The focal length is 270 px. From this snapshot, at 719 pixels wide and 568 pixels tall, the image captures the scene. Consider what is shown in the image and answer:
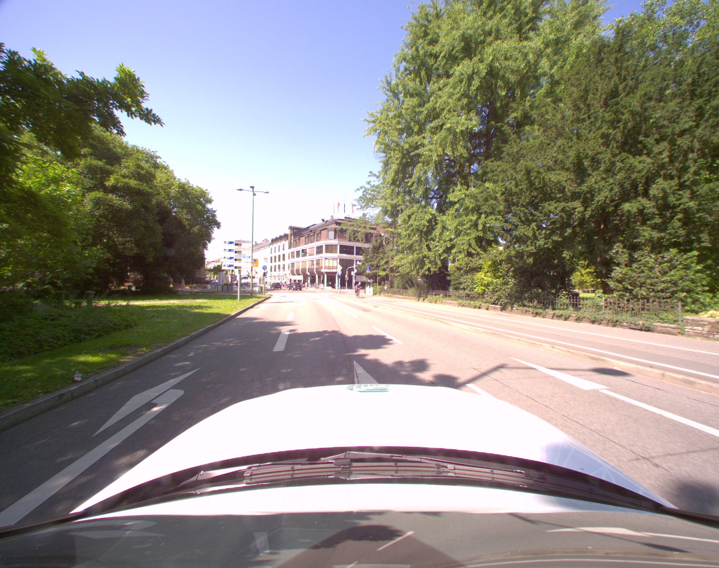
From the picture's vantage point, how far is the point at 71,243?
6.21 m

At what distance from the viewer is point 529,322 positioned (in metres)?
10.5

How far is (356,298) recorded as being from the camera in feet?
93.8

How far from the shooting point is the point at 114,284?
23416 mm

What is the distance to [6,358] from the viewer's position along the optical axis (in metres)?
4.63

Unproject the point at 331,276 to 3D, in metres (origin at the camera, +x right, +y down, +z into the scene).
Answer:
(-8.34, -1.47, 68.02)

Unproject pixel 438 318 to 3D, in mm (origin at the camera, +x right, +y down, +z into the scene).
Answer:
(3261, 1575, 11782)

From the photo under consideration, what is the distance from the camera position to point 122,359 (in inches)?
201

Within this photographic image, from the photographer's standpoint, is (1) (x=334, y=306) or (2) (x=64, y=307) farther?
(1) (x=334, y=306)

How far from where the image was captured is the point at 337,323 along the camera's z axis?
10.7 meters

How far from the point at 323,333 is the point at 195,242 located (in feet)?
76.6

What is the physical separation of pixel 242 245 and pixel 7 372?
1825cm

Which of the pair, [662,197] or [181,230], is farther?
[181,230]

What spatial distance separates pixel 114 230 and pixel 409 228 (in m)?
20.0

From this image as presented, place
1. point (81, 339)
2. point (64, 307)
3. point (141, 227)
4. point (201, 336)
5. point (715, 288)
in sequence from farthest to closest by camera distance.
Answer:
point (141, 227) > point (715, 288) > point (64, 307) > point (201, 336) > point (81, 339)

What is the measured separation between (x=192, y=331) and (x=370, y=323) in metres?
6.17

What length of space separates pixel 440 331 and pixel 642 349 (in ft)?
15.7

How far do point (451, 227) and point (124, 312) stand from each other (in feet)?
54.8

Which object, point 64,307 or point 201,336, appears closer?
point 201,336

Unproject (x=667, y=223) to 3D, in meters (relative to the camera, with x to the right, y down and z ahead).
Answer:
(9.76, -1.88, 8.67)

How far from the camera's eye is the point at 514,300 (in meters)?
13.7

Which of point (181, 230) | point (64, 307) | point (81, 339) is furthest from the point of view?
point (181, 230)

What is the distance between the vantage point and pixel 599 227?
11.3 m
